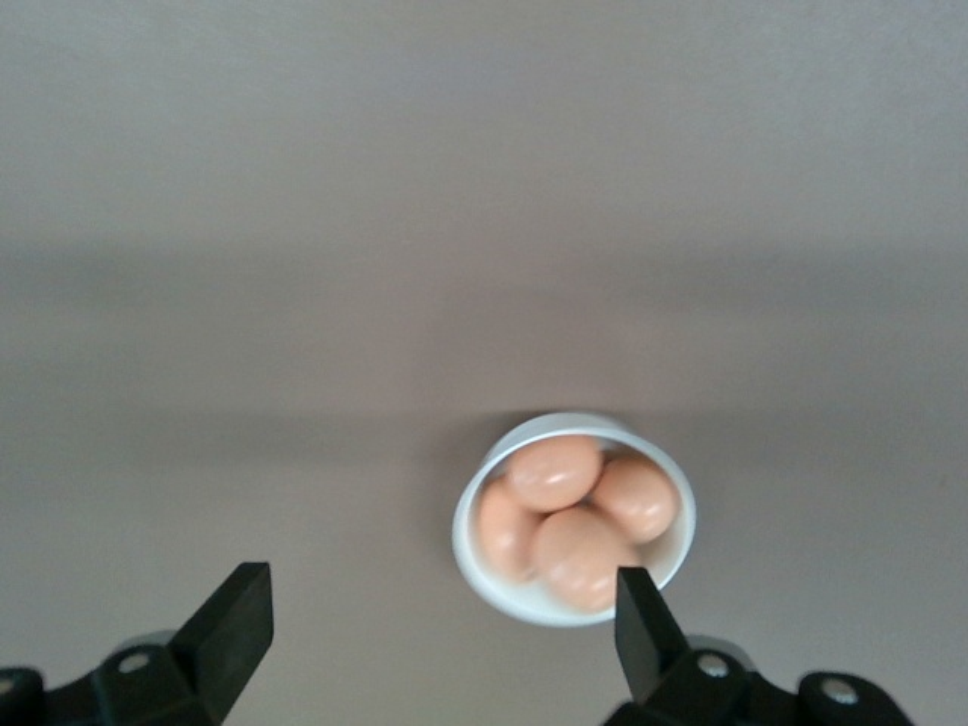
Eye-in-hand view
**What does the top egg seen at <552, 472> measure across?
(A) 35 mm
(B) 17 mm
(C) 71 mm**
(A) 35 mm

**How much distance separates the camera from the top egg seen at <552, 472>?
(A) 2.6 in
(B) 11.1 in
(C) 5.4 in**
(B) 11.1 in

